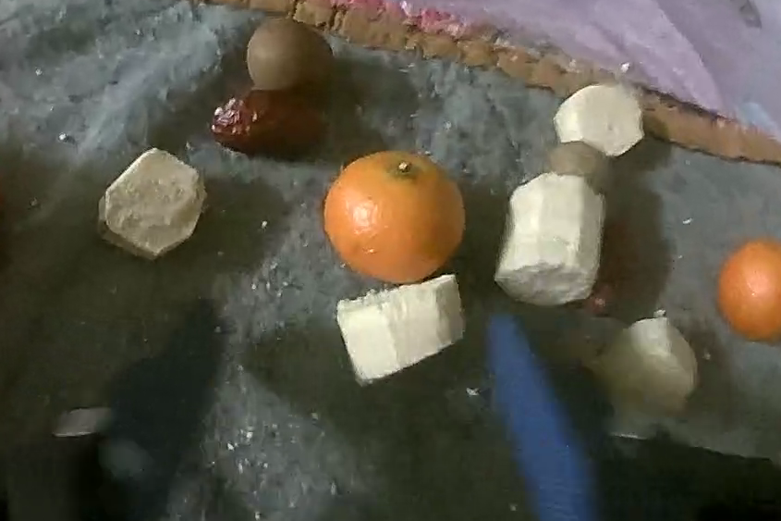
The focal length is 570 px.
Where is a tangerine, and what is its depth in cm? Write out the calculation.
Location: (390, 214)
Edge pixels: (323, 217), (464, 217)
Size in the image = 464 - 323 = 141 px
True size ≈ 3.3 cm
Distance = focal length * true size / size in the image = 570 * 3.3 / 141 = 13.3 cm
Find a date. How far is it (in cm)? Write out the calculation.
Location: (257, 122)
Edge pixels: (212, 124), (324, 124)
Size in the image = 324 - 212 = 112 px
True size ≈ 3.1 cm
Distance = focal length * true size / size in the image = 570 * 3.1 / 112 = 15.8 cm
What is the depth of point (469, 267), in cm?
15.2
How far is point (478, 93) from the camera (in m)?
0.180
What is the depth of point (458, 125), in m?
0.174
